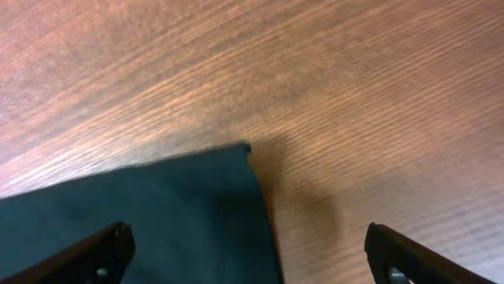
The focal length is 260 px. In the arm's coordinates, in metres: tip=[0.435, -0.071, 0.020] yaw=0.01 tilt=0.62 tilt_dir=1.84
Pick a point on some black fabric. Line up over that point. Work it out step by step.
Black fabric: at (187, 200)
Where the gripper would land: (260, 223)
Offset right in the image ≈ -0.038 m
Offset up in the image ≈ 0.009 m
Image right, in the arm's axes = (cos(yaw), sin(yaw)) = (cos(0.01), sin(0.01)) = (1.000, 0.010)
Image up, in the arm's axes = (-sin(yaw), cos(yaw)) = (-0.010, 1.000)
Move = offset right · image right + offset up · image up = -0.038 · (1.000, 0.010) + 0.009 · (-0.010, 1.000) = (-0.038, 0.009) m
New position = tip + move = (0.435, -0.071) + (-0.038, 0.009) = (0.397, -0.062) m
Length of the move = √((-0.038)² + 0.009²) = 0.039 m
Lined up before the move (within 0.02 m)? 0.039 ≥ 0.02, so no
